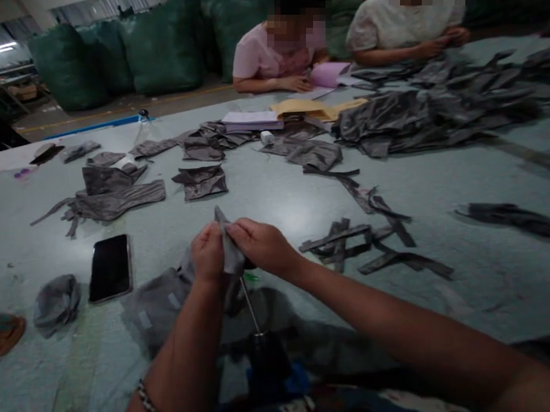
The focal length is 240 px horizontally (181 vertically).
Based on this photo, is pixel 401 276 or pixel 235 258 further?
pixel 401 276

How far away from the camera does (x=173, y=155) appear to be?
0.74 m

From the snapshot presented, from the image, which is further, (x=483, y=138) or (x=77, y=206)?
(x=483, y=138)

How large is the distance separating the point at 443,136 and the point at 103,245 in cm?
85.4

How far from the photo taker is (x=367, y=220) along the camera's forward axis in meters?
0.52

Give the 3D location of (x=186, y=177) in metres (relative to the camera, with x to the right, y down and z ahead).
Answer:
(-0.235, -0.098, 0.599)

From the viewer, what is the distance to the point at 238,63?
1013 millimetres

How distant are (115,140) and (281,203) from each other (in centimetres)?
82.6

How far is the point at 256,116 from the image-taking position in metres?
0.79

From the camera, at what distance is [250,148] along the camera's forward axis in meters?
0.74

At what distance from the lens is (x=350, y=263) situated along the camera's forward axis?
45.8cm

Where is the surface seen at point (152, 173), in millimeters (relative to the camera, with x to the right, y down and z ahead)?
(-373, -129, 663)

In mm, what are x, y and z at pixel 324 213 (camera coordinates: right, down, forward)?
(94, 16, 540)

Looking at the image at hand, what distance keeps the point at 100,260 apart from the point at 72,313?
11.3 cm

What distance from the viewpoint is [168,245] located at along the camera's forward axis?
1.568 feet

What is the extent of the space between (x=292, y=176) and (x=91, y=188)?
54.1 centimetres

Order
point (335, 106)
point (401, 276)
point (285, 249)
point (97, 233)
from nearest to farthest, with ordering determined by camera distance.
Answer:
point (285, 249)
point (401, 276)
point (97, 233)
point (335, 106)

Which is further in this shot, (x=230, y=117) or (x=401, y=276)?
(x=230, y=117)

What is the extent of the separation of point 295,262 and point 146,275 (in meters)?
0.29

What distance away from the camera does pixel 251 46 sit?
0.93 metres

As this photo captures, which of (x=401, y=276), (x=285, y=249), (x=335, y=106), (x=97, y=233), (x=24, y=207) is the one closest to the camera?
(x=285, y=249)

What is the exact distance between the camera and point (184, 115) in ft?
3.46

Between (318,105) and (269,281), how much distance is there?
722 millimetres
